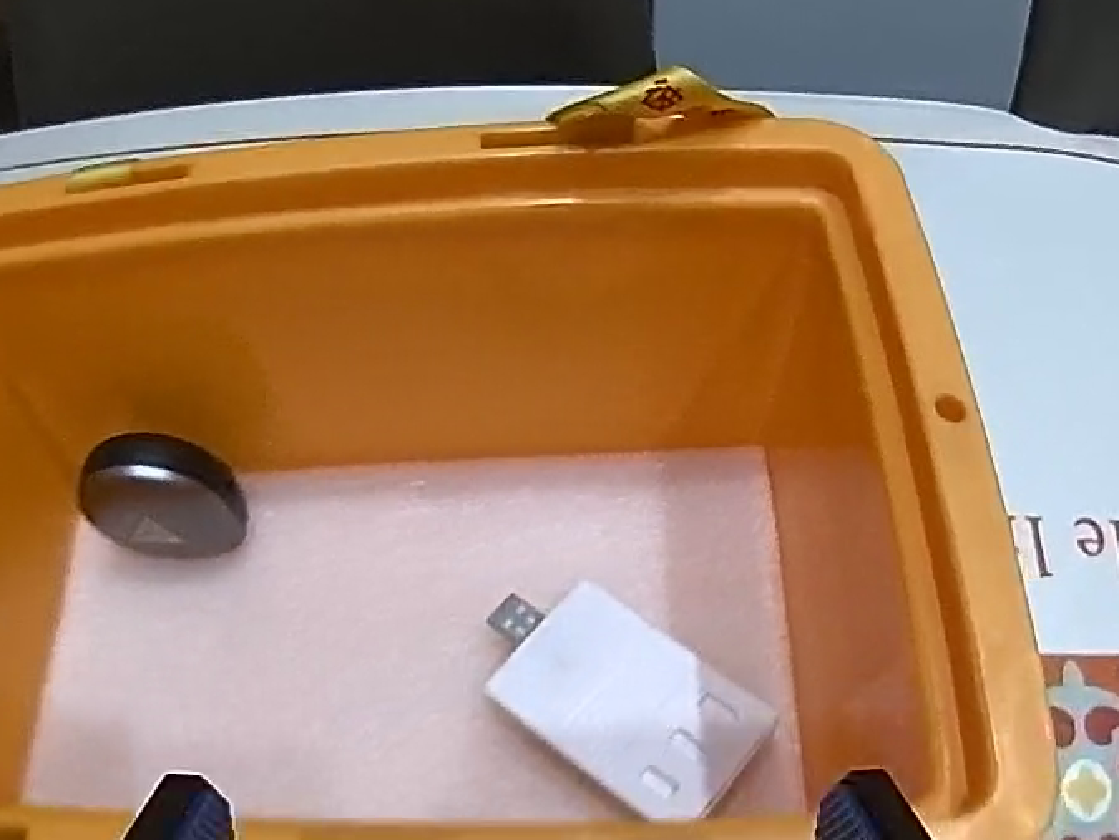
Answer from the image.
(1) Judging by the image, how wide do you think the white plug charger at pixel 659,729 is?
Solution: 4.7 centimeters
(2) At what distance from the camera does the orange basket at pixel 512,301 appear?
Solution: 29.0 centimeters
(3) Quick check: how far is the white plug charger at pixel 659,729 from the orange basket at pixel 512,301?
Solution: 13.0 centimeters
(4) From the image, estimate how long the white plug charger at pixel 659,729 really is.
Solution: 8.8 centimeters
